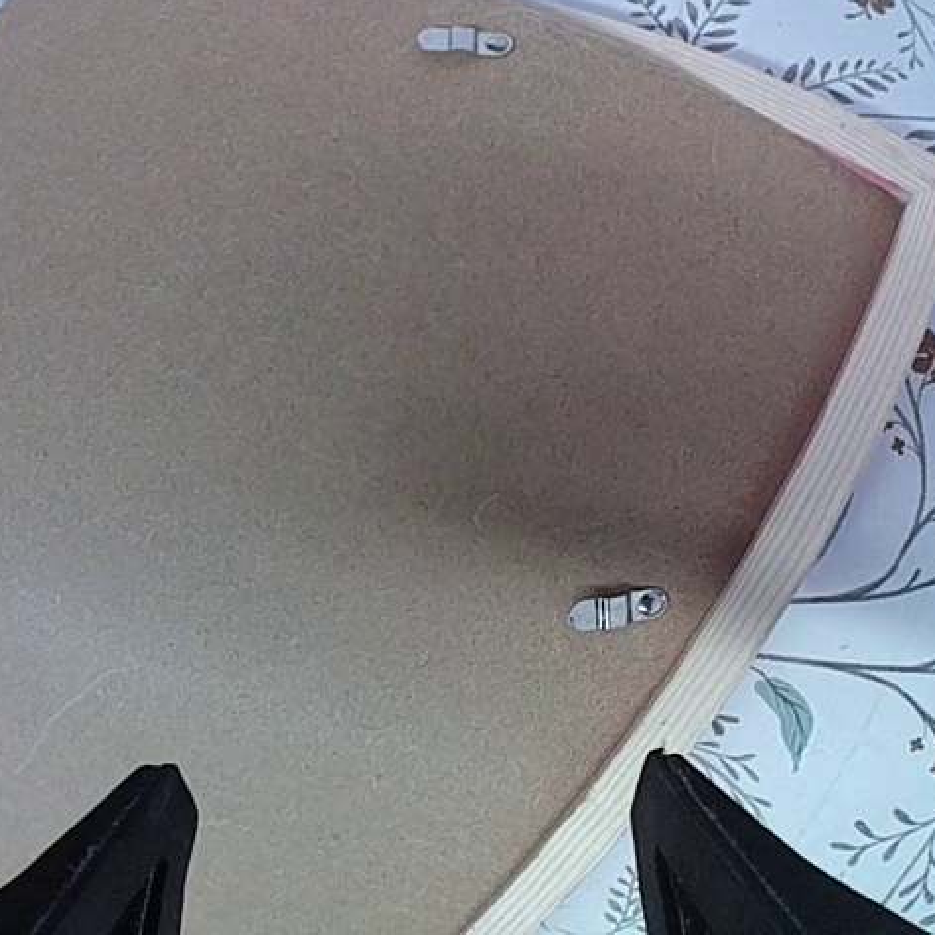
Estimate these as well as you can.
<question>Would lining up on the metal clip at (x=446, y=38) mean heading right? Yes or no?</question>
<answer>Yes.</answer>
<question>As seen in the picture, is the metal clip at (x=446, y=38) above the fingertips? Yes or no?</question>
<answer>Yes.</answer>
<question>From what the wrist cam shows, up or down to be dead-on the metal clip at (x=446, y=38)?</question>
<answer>up</answer>
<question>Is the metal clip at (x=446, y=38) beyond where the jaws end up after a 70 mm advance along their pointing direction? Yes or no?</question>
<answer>Yes.</answer>
